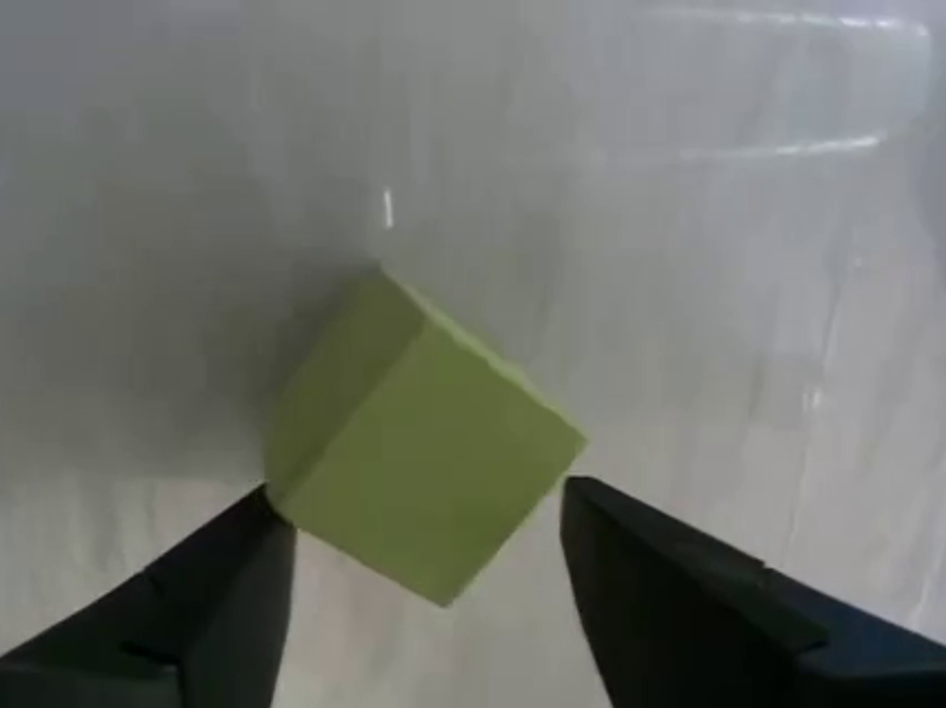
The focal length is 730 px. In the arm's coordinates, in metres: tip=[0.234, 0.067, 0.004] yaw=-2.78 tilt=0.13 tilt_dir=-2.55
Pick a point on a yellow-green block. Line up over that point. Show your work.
Yellow-green block: at (418, 451)
Where the gripper would land: (446, 516)
Offset right in the picture ≈ -0.008 m
Offset up in the picture ≈ 0.017 m
Picture right, in the arm's axes = (cos(yaw), sin(yaw)) = (cos(-2.78), sin(-2.78)) = (-0.935, -0.354)
Picture up, in the arm's axes = (-sin(yaw), cos(yaw)) = (0.354, -0.935)
Move = offset right × picture right + offset up × picture up = -0.008 × (-0.935, -0.354) + 0.017 × (0.354, -0.935) = (0.013, -0.013) m
Target = tip + move = (0.234, 0.067) + (0.013, -0.013) = (0.247, 0.054) m
Length of the move = √(0.013² + (-0.013)²) = 0.018 m
Lined up already (within 0.02 m)? 0.018 < 0.02, so yes
